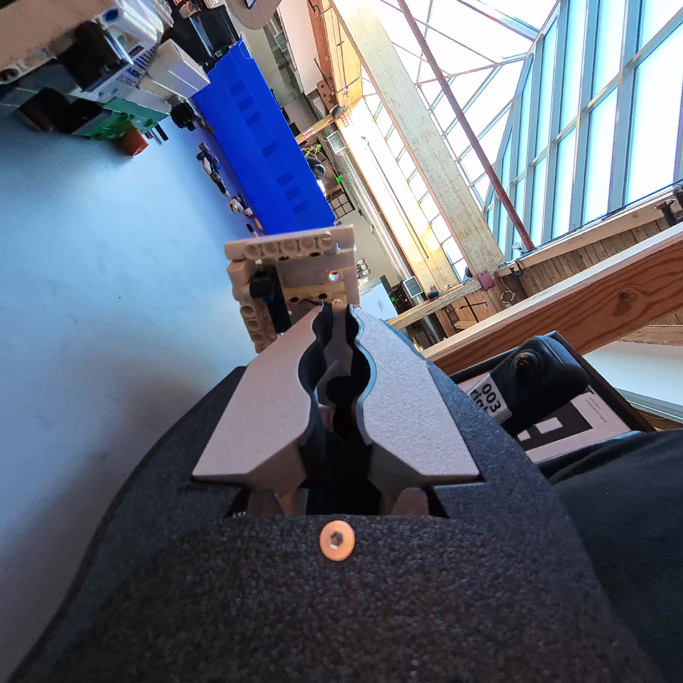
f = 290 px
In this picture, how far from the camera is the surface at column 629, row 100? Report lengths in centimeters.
Approximately 349.3 cm
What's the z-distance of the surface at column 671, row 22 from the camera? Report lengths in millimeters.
Approximately 2905 mm
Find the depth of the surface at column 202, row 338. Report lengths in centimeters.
Approximately 15.2 cm
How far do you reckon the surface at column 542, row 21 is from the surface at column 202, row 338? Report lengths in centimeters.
Approximately 742.6 cm
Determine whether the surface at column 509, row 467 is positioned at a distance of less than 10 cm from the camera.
Yes
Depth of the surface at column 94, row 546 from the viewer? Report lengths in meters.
Approximately 0.069 m
